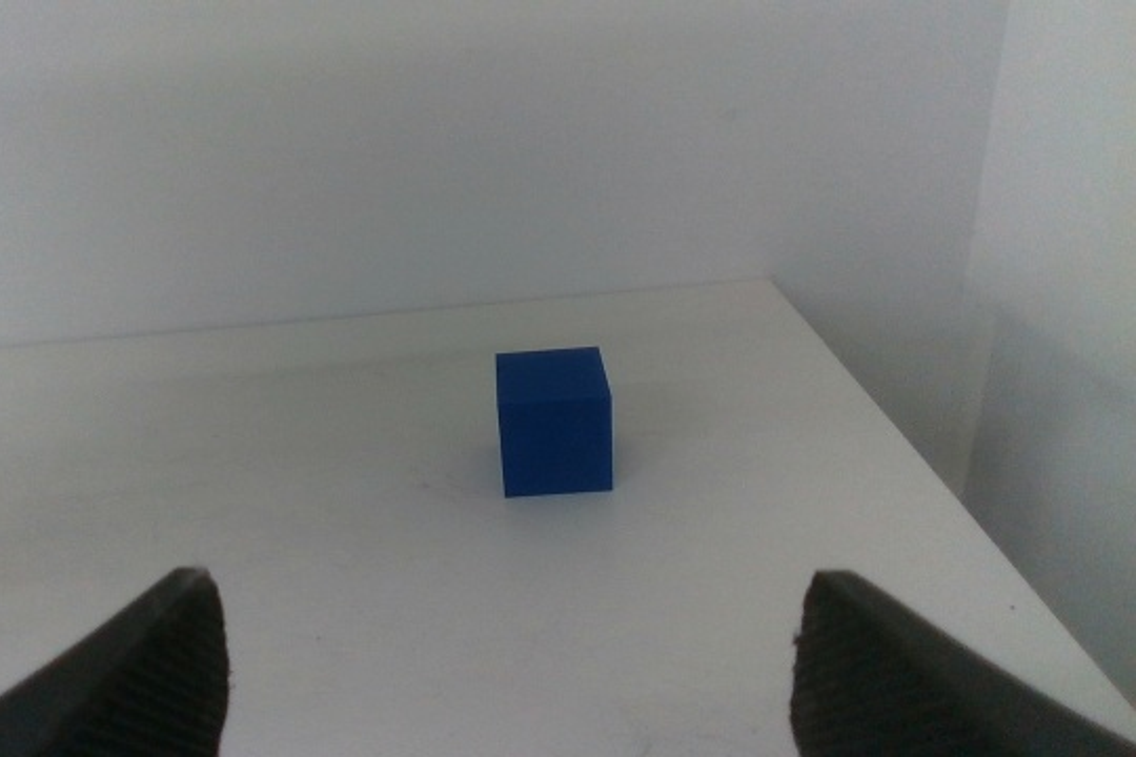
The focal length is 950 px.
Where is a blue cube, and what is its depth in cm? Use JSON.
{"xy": [552, 423], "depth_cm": 43.3}
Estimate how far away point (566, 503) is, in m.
0.444
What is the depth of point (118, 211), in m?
0.637
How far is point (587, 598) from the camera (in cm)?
38.3
